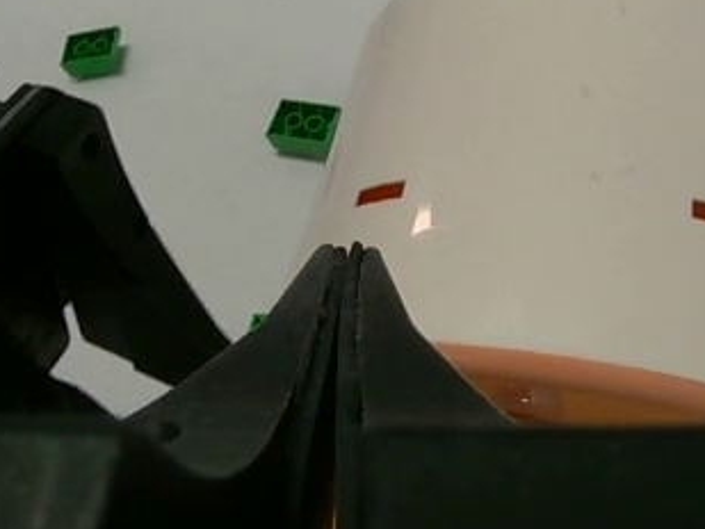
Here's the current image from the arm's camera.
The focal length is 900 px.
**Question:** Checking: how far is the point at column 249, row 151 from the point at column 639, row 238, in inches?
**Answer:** Close to 16.6 inches.

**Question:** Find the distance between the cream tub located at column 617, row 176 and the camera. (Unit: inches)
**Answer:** I'd estimate 11.1 inches.

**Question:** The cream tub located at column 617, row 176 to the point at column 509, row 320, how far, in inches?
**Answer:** Somewhere around 2.3 inches.

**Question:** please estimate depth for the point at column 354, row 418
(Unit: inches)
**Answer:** 3.2 inches from the camera.

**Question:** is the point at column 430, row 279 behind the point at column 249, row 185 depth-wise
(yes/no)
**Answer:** No.

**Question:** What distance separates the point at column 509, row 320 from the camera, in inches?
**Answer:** It's about 10.6 inches away.

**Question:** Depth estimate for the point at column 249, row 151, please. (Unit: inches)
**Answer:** It's about 25.6 inches away.

